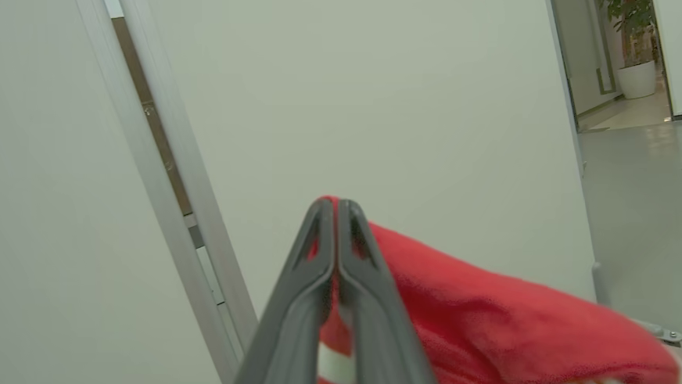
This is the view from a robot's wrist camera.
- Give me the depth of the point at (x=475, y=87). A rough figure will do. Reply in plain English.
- It's 86cm away.
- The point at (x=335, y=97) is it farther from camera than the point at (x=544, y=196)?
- No
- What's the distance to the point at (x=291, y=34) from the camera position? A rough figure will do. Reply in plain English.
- That's 63cm.
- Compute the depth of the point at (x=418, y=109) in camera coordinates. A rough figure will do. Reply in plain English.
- It's about 77cm away.
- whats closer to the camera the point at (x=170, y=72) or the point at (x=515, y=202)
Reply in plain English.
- The point at (x=170, y=72) is in front.
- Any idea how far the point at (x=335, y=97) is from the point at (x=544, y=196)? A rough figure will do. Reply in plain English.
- About 63cm.
